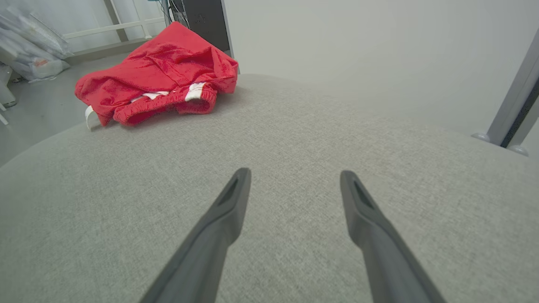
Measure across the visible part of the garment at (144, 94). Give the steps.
Physical size ≈ 19.9 cm
Edges: (100, 122), (219, 50)
Size in the image = sqrt((219 - 100)^2 + (122 - 50)^2) = 139 px
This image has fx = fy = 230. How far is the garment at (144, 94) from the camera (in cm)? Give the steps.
Depth = focal length * physical size / size in the image = 230 * 19.9 / 139 = 32.9 cm
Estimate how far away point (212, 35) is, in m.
2.103
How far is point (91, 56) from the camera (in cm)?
251.9
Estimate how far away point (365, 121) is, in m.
0.298
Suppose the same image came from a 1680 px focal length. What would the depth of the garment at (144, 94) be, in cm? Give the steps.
Depth = focal length * physical size / size in the image = 1680 * 19.9 / 139 = 240.5 cm
